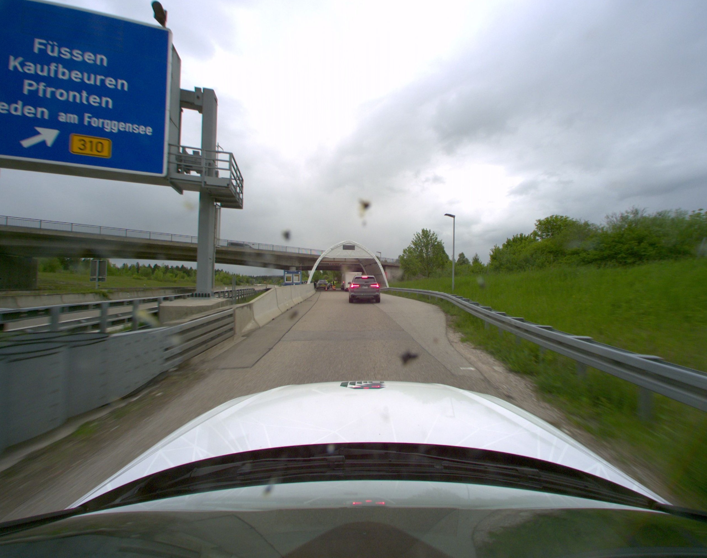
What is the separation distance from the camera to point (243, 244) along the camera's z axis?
148ft

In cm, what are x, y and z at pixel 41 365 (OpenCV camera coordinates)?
(-298, 81, 262)

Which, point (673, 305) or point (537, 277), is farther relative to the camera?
point (537, 277)

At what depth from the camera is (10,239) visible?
32.2m

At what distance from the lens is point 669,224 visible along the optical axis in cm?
1430

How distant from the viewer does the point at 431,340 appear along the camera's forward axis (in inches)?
266

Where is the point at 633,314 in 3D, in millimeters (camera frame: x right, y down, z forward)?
(6324, 803, 5959)

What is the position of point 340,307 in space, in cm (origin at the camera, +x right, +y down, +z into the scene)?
(-70, 152, 1464)

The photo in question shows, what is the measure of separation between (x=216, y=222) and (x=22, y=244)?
130 ft

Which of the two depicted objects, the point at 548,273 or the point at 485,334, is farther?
the point at 548,273

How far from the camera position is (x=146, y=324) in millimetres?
9157

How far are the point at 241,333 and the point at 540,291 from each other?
11128 millimetres

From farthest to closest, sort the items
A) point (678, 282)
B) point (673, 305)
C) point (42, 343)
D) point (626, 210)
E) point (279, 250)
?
1. point (279, 250)
2. point (626, 210)
3. point (678, 282)
4. point (673, 305)
5. point (42, 343)

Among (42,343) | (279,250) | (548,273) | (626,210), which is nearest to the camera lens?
(42,343)

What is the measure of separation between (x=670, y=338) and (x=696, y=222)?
660 inches

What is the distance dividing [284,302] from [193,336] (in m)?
8.41

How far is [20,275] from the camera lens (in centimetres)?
3830

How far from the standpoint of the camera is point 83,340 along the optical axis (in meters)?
3.19

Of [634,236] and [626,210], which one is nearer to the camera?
[634,236]

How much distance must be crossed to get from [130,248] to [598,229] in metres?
51.8

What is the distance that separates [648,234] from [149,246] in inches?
2080

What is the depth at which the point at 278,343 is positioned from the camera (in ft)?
21.4

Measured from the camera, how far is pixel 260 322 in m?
8.76
